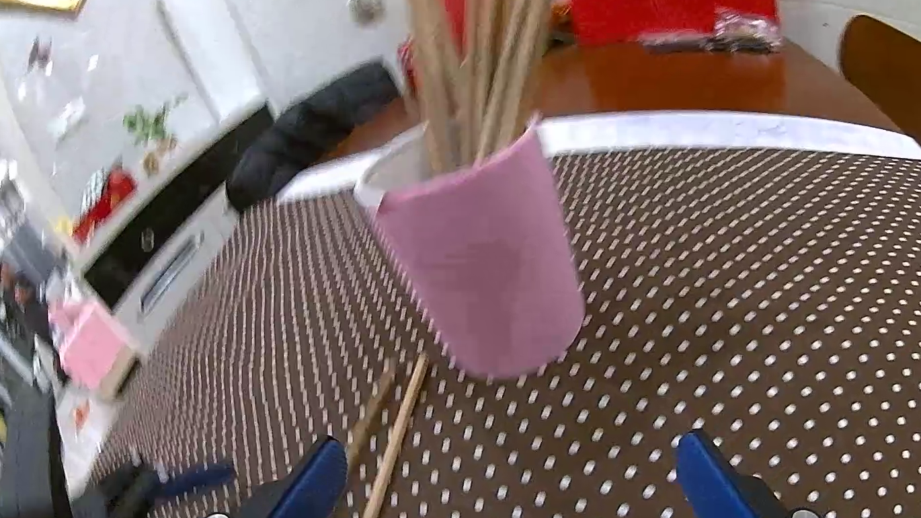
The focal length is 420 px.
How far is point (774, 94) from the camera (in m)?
0.358
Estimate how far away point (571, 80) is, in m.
0.519
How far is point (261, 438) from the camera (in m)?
0.232
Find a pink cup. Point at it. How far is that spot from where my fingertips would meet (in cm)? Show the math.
Where the fingertips would meet: at (515, 434), depth: about 12.9 cm
Pink cup: at (477, 239), depth: about 15.4 cm
Forward = object depth - fingertip depth = 15.4 - 12.9 = 2.5 cm
Right of the fingertips: about -1.4 cm
Down from the fingertips: about -6.7 cm
Straight-line distance = sqrt(forward^2 + right^2 + down^2) = sqrt(2.5^2 + (-1.4)^2 + (-6.7)^2) = 7.3 cm
